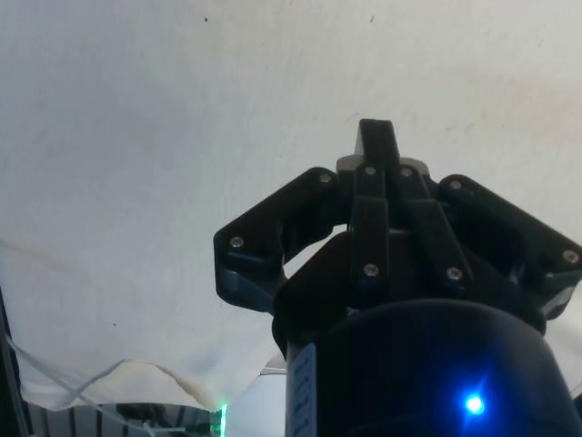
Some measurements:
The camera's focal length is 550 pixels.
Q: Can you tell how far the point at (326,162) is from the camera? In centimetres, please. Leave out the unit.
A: 48.3
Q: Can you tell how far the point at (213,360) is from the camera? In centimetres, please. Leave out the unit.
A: 71.5
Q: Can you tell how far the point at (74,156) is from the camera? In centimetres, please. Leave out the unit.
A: 47.4
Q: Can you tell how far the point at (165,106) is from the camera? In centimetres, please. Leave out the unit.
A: 44.0
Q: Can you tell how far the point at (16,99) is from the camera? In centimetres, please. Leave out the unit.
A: 43.2
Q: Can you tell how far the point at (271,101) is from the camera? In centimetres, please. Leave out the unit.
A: 43.7
